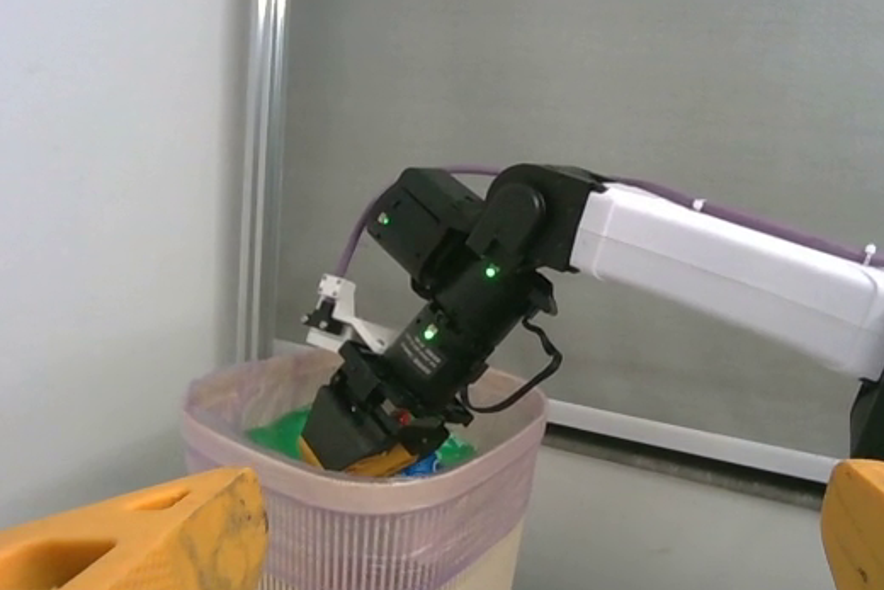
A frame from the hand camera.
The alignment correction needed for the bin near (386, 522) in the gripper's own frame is 93 mm left and 259 mm down.
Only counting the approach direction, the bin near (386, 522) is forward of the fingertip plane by 230 mm.
